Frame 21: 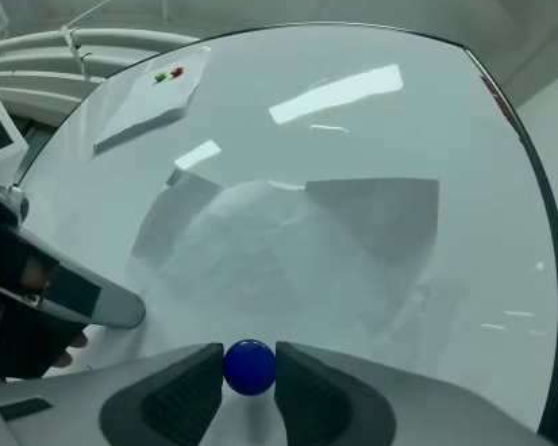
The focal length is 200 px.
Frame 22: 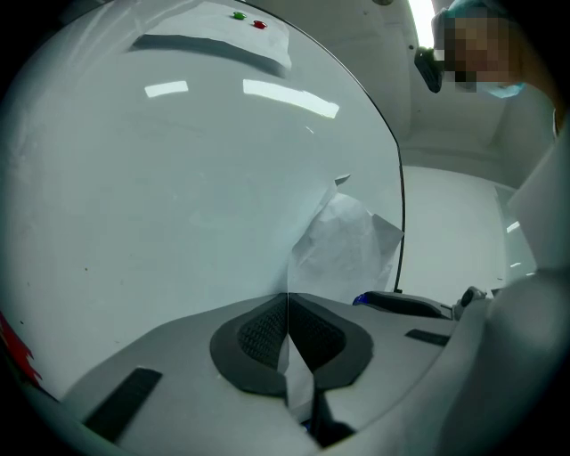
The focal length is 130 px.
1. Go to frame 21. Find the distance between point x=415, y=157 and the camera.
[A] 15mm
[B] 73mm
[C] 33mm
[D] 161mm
[D] 161mm
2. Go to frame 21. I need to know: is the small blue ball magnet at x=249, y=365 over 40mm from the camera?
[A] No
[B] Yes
[B] Yes
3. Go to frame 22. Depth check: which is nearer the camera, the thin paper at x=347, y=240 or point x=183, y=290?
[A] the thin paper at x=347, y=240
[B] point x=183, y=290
[B] point x=183, y=290
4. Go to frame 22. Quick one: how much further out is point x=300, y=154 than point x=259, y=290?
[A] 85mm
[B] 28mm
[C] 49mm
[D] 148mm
[B] 28mm
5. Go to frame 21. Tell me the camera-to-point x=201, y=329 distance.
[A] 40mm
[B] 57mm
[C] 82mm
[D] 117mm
[D] 117mm
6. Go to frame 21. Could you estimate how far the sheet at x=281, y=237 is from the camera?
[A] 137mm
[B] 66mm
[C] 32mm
[A] 137mm
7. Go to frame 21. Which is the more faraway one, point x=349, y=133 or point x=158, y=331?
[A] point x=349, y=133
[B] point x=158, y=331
[A] point x=349, y=133
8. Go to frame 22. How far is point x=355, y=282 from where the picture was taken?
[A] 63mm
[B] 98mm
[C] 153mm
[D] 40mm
[C] 153mm
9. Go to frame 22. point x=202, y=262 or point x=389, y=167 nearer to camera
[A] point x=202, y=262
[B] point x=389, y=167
[A] point x=202, y=262
